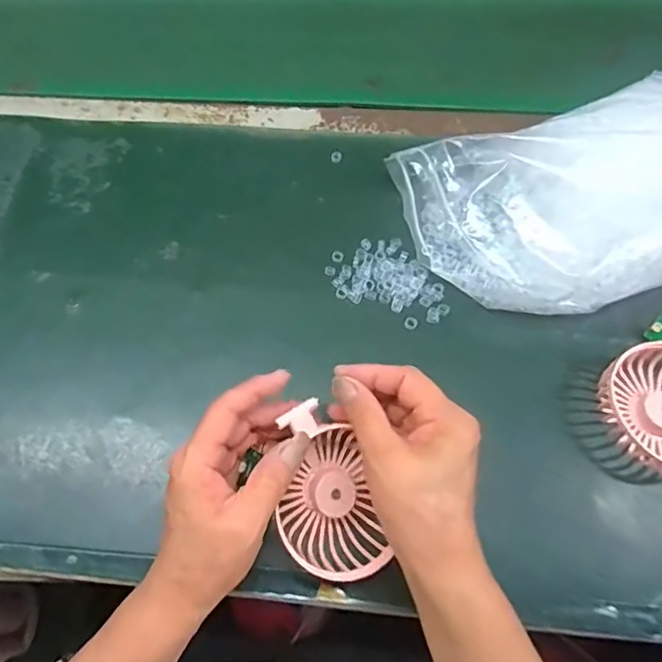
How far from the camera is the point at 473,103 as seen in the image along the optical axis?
550 millimetres

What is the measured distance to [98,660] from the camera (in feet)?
0.953

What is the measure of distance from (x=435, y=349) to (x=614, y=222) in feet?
0.575

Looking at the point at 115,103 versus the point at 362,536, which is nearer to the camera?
the point at 362,536

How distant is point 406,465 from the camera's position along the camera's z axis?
0.288 meters

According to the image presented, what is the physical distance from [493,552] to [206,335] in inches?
10.01

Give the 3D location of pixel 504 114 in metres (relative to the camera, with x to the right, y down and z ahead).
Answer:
(0.175, -0.226, 0.539)

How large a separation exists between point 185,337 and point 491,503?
0.844ft

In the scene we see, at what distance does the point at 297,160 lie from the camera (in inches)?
19.10

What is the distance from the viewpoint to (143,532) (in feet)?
1.153

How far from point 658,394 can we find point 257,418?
0.293 m

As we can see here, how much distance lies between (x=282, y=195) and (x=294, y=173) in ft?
0.092

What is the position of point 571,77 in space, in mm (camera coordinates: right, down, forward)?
(255, -277, 571)

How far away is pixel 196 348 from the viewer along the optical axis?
0.402 metres

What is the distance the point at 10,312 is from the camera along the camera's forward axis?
1.293ft

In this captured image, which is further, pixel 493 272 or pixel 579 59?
pixel 579 59

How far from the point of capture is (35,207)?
0.434 metres

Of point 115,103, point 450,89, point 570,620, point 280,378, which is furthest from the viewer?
point 450,89

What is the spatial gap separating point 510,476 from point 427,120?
335mm

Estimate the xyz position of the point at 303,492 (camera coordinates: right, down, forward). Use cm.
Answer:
(-2.2, 10.3, 35.5)

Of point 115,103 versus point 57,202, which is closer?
point 57,202

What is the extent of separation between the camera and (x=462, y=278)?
1.453 ft

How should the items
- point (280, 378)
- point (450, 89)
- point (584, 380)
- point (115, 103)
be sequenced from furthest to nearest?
1. point (450, 89)
2. point (115, 103)
3. point (584, 380)
4. point (280, 378)
